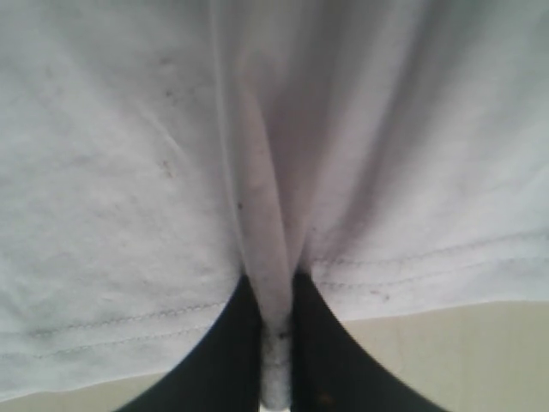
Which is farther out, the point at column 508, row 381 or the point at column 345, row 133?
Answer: the point at column 508, row 381
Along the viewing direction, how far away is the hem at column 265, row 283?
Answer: 10.8 cm
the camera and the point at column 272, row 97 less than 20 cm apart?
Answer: yes
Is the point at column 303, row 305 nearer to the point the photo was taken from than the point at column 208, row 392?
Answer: no
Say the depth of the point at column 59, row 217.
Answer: 11.5 cm
